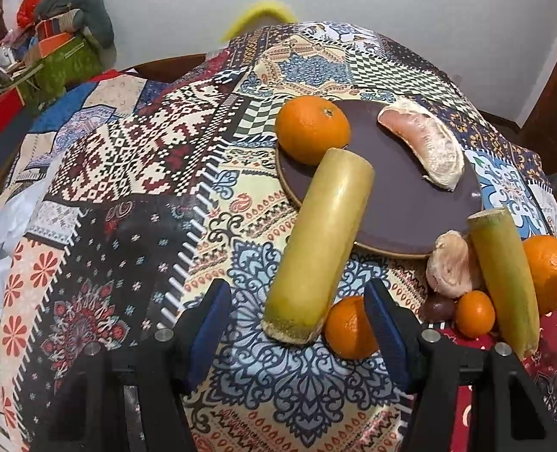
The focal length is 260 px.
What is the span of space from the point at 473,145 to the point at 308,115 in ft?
0.770

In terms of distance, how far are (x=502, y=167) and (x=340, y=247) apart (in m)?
0.284

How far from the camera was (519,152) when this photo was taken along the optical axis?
0.845 feet

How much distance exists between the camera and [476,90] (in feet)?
4.174

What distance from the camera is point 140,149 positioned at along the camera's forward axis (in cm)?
22.5

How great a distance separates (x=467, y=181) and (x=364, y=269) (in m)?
0.145

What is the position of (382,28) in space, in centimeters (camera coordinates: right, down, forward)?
(54.1, -106.3, 103.6)

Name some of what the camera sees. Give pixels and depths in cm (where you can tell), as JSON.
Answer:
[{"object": "pomelo wedge", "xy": [426, 142], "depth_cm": 21.4}, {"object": "small orange", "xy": [347, 328], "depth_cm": 12.4}, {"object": "dark fruit", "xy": [439, 309], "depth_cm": 14.2}, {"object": "large stickered orange", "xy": [548, 272]}, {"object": "dark round plate", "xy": [401, 181], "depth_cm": 21.1}]

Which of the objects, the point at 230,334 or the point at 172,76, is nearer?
the point at 230,334

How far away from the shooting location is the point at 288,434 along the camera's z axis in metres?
0.102

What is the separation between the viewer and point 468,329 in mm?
127

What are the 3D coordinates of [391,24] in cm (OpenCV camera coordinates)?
(58.1, -108.5, 100.2)

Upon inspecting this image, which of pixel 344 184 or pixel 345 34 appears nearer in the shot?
pixel 344 184

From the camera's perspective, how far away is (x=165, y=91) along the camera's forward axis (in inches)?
17.90

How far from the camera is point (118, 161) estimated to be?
225 millimetres

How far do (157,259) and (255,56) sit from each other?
445 mm

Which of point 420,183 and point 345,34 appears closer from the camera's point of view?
point 420,183

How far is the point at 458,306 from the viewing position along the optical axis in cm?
13.8
